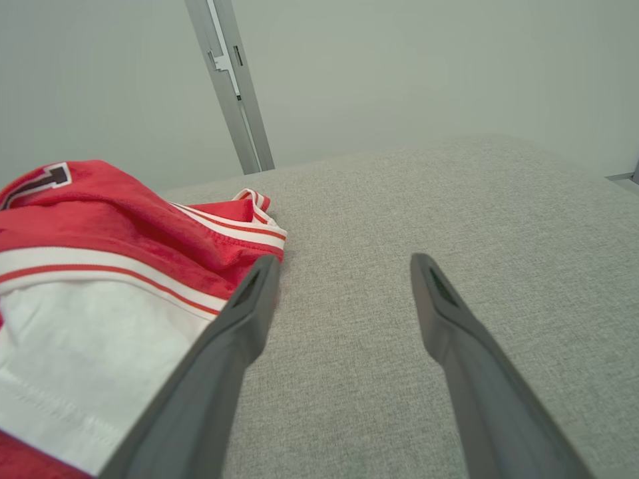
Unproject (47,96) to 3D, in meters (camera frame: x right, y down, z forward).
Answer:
(-0.534, -0.282, 0.640)

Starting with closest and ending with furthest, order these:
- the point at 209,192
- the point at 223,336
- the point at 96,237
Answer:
the point at 223,336, the point at 96,237, the point at 209,192

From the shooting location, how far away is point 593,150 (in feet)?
2.590

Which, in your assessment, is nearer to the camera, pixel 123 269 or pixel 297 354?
pixel 123 269

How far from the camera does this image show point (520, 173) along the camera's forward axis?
13.62 inches

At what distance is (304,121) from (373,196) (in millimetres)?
440

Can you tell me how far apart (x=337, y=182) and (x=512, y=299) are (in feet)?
0.744

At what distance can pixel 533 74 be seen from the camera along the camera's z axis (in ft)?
2.234

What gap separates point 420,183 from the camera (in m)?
0.350

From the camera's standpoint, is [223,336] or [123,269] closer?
[223,336]

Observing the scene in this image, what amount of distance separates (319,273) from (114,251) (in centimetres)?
13.8

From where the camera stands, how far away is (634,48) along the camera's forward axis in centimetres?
65.3

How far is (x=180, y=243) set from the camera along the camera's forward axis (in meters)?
0.208

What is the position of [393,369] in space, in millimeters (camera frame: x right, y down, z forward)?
(42, 75, 188)

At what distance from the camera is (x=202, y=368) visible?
69 mm

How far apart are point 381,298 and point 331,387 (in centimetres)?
7.0

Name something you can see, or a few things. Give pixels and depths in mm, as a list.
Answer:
- garment (73,287): 149 mm

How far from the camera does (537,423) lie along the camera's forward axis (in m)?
0.056
